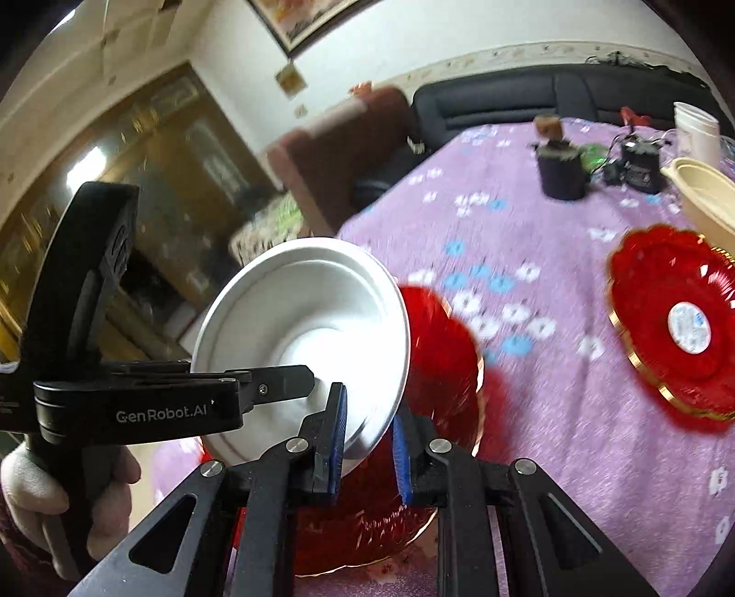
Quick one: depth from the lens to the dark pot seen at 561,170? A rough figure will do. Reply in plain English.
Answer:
21cm, roughly.
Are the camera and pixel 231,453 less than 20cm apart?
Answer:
Yep.
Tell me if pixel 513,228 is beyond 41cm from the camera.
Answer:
Nope.
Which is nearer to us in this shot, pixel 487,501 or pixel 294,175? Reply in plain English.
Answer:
The closer one is pixel 487,501.
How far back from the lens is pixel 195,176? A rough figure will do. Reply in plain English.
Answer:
It's roughly 240cm from the lens.
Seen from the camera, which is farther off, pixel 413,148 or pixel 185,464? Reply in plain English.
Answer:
Looks like pixel 413,148.
